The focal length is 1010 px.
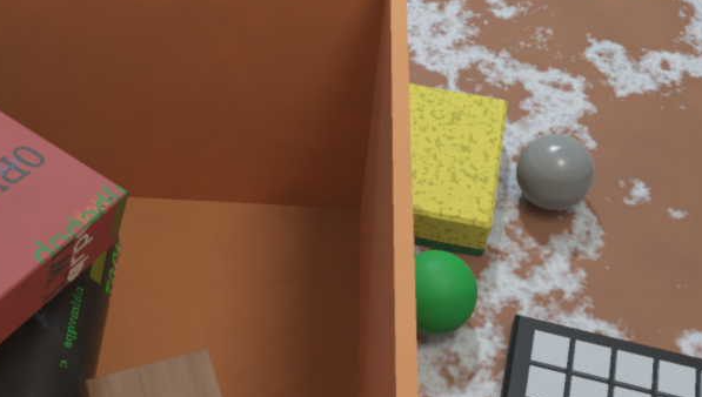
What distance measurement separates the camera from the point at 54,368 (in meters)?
0.410

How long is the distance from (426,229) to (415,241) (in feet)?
0.040

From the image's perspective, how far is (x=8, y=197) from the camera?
36.5 cm

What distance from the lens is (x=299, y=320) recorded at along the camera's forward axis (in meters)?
0.488

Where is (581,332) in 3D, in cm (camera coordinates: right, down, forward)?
(10.8, 6.3, 48.1)

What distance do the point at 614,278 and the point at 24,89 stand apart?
305 millimetres

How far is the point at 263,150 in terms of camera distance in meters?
0.495

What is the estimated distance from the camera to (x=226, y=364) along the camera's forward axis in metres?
0.471

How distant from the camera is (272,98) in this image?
465 mm

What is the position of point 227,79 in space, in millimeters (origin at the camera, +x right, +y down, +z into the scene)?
(-56, -54, 455)

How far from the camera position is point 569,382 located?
0.465 meters

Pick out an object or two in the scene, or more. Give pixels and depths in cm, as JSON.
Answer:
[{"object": "sponge", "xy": [454, 167], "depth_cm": 51.9}, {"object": "ball", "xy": [442, 291], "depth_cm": 46.3}]

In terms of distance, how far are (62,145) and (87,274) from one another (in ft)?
0.272

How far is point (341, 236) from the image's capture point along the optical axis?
520 mm

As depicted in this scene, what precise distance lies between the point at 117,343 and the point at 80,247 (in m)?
0.113
